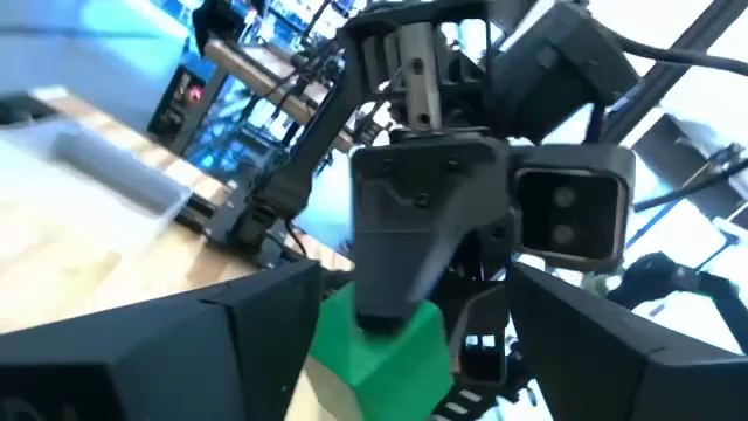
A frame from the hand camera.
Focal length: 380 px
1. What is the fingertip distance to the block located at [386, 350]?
The block located at [386, 350] is 2.3 centimetres away.
